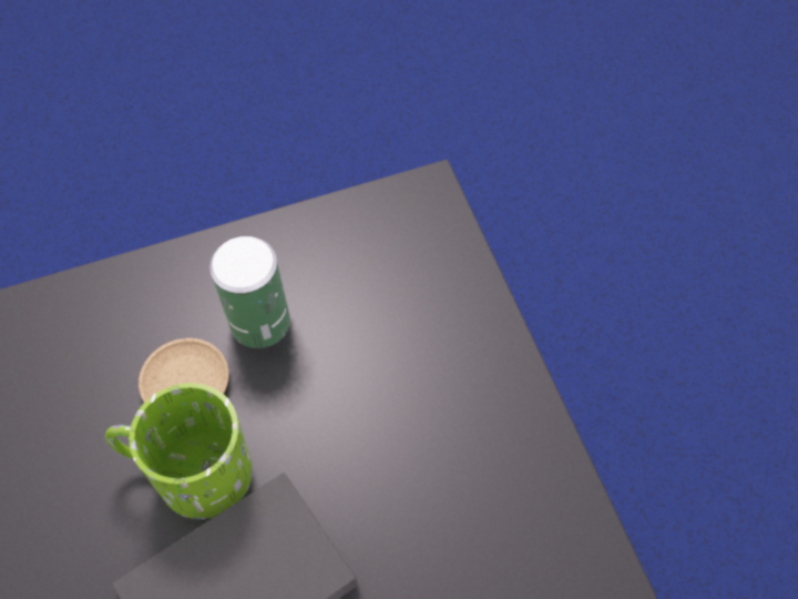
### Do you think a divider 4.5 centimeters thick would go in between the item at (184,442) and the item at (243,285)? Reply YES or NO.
YES

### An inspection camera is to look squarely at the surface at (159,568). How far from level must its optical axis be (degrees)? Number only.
90

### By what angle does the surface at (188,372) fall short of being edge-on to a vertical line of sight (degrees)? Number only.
90

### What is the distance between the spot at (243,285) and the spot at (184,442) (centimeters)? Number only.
17.7

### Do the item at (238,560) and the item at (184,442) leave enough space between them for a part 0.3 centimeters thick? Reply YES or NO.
YES

